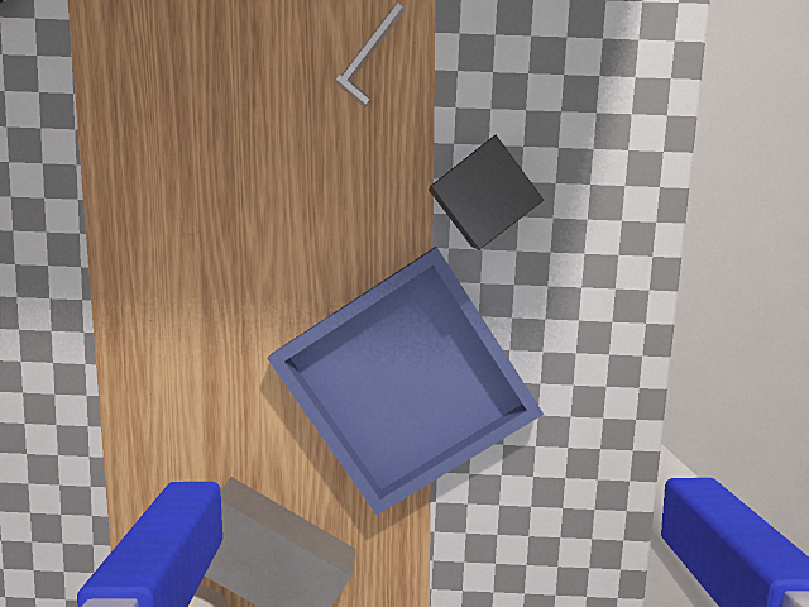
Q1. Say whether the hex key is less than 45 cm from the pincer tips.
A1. yep

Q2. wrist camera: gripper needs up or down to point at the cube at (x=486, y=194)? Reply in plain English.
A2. Direction: up.

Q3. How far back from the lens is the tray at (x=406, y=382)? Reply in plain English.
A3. It's 35.7 cm away.

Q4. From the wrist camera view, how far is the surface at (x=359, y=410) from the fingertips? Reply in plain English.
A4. The gap is 25.1 cm.

